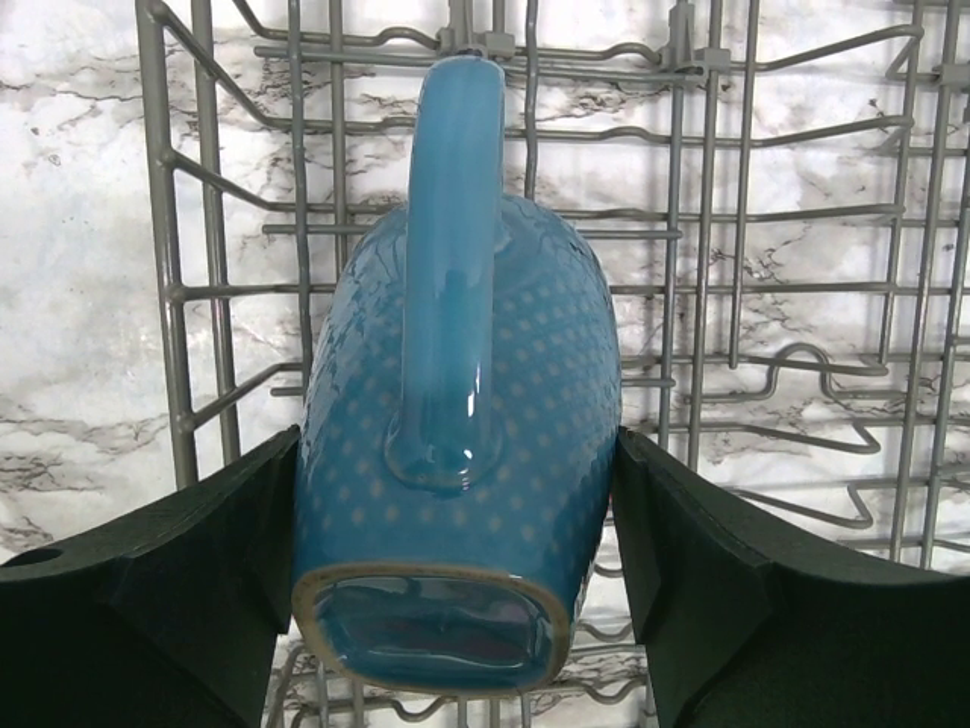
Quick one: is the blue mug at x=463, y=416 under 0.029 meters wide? No
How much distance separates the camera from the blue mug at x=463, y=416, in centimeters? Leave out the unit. 9.6
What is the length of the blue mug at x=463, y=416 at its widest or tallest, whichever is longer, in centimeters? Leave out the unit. 10.9
